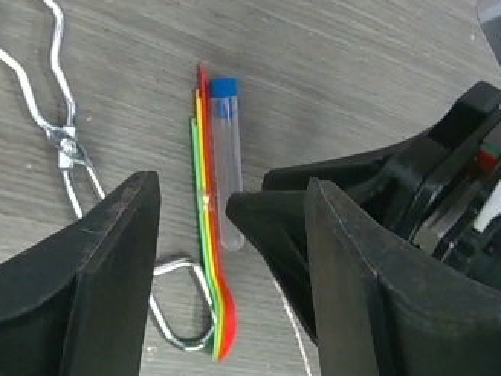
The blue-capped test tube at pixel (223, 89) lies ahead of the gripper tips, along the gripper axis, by 11.2 centimetres.
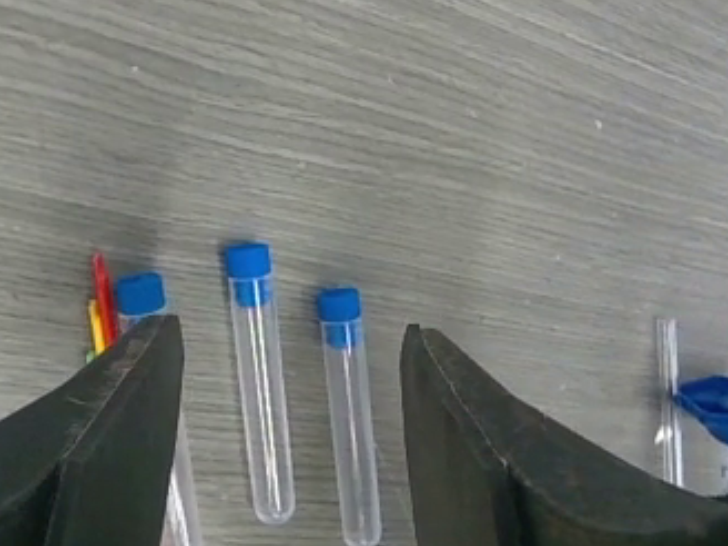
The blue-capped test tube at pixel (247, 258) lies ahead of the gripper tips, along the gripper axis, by 7.0 centimetres.
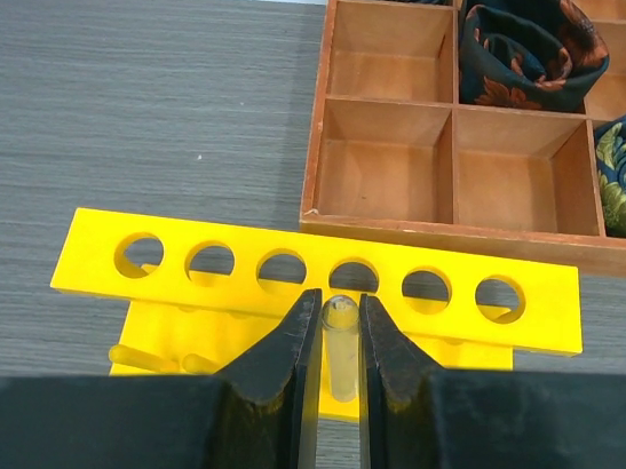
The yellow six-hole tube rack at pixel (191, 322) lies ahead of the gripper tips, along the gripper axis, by 5.3 centimetres.
